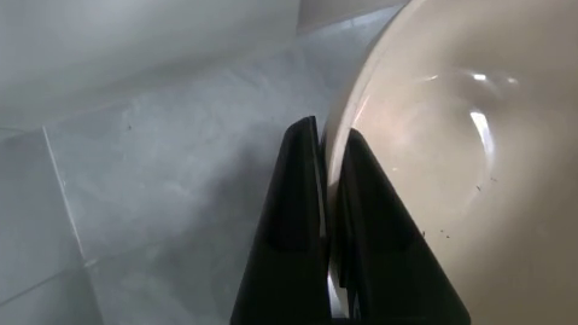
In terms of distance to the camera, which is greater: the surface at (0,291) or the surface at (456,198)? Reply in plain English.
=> When the surface at (0,291) and the surface at (456,198) are compared by camera distance, the farther is the surface at (0,291).
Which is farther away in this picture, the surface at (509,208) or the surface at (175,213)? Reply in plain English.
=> Comparing the surface at (175,213) and the surface at (509,208), the more distant object is the surface at (175,213).
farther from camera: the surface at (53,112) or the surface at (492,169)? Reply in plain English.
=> Of the surface at (53,112) and the surface at (492,169), the one with the larger depth is the surface at (53,112).
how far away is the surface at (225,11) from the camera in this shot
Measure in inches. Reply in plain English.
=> In this image, the depth of the surface at (225,11) is roughly 13.9 inches.
